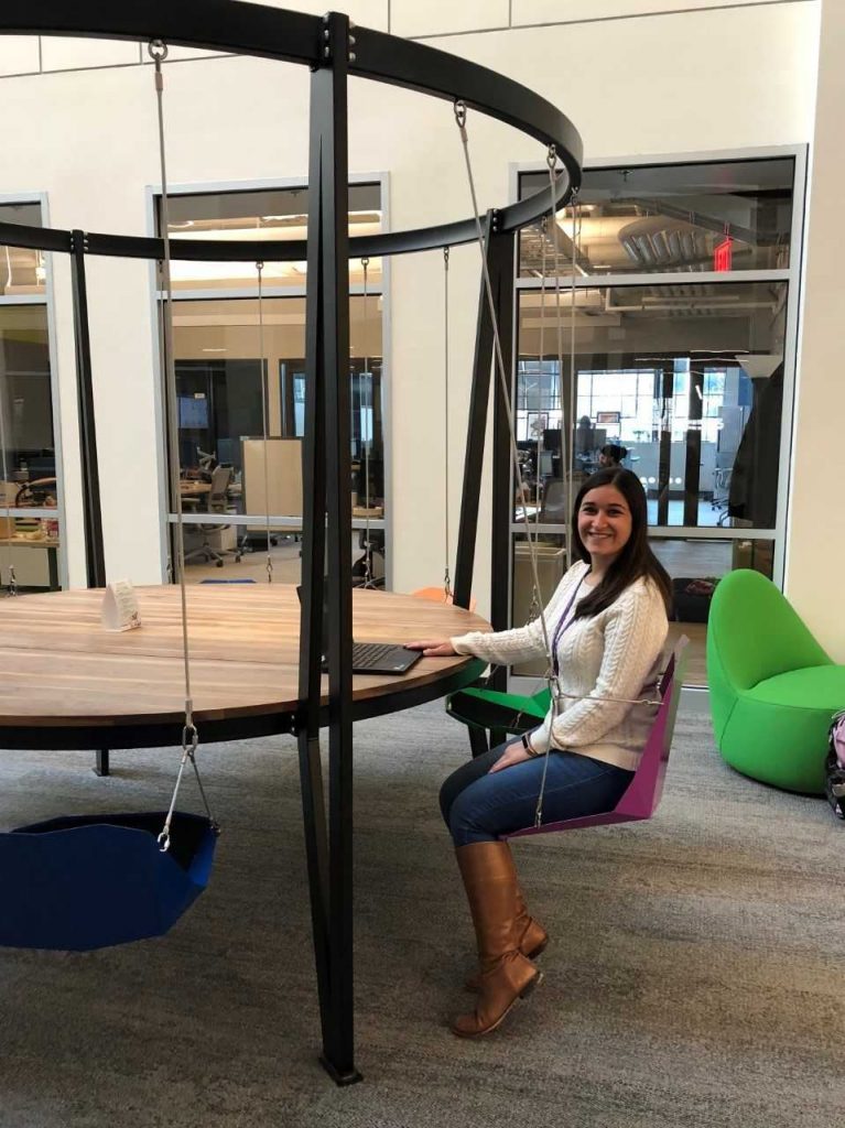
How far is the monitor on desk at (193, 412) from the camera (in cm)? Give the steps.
Endpoints: (196, 395), (196, 430)
True size ≈ 20.8 cm
Size in pixels = 430 - 395 = 35 px
Focal length ≈ 900 px
Distance = focal length * true size / size in pixels = 900 * 20.8 / 35 = 534.9 cm
